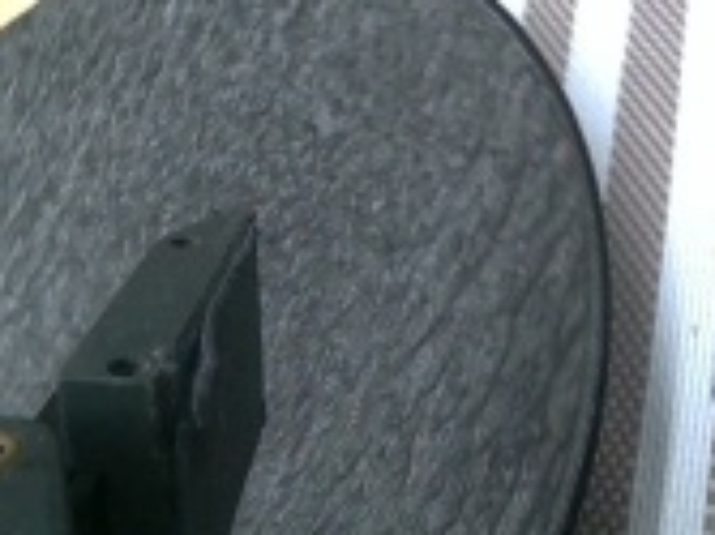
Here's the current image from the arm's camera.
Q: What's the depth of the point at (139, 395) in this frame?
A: The distance from the camera to the point at (139, 395) is 0.071m.
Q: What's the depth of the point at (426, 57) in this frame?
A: The distance from the camera to the point at (426, 57) is 0.177m.
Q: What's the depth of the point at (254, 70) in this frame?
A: The distance from the camera to the point at (254, 70) is 0.205m.
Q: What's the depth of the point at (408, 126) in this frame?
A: The distance from the camera to the point at (408, 126) is 0.176m.
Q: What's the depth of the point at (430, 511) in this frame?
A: The distance from the camera to the point at (430, 511) is 0.141m.
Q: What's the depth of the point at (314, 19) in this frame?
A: The distance from the camera to the point at (314, 19) is 0.198m.
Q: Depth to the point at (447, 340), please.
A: In this image, the depth of the point at (447, 340) is roughly 0.154m.
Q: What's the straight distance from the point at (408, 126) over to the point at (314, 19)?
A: The point at (408, 126) and the point at (314, 19) are 0.039m apart.
